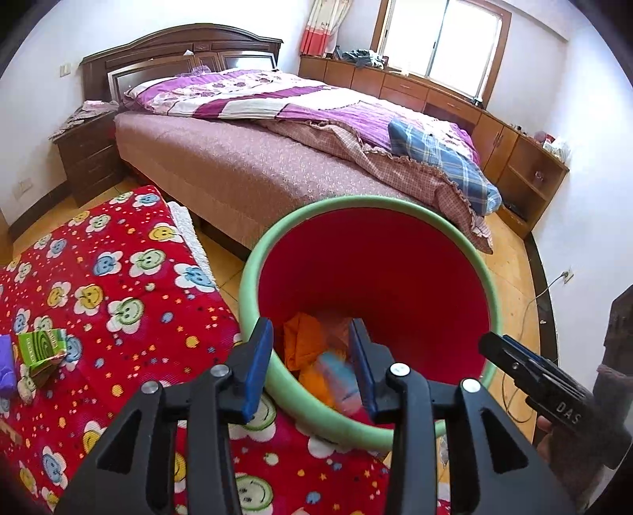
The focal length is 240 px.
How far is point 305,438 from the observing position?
116 mm

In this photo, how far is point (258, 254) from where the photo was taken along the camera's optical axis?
0.608 feet

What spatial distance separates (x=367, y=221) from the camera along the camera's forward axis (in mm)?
270

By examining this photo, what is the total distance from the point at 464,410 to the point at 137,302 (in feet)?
0.710

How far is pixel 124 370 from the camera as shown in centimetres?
12.1

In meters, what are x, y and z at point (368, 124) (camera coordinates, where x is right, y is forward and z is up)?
(0.207, 0.805, 0.524)

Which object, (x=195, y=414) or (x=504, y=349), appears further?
(x=504, y=349)

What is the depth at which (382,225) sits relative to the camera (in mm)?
272

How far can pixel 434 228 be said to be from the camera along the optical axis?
0.251 m

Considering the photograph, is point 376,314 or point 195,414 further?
point 376,314

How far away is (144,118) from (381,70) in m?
2.433

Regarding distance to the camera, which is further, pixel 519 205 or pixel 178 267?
pixel 519 205

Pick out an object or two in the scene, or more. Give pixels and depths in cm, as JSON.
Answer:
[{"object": "bed", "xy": [245, 166], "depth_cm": 59.7}, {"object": "orange trash", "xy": [305, 341], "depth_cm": 34.1}, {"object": "red bin", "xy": [491, 293], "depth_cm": 19.7}]

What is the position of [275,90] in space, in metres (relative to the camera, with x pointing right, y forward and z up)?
(-0.233, 1.193, 1.030)

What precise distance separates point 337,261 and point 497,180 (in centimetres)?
241.0

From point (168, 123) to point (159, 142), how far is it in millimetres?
119

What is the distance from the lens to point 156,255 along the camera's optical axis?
192 millimetres

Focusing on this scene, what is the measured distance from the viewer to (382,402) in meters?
0.066
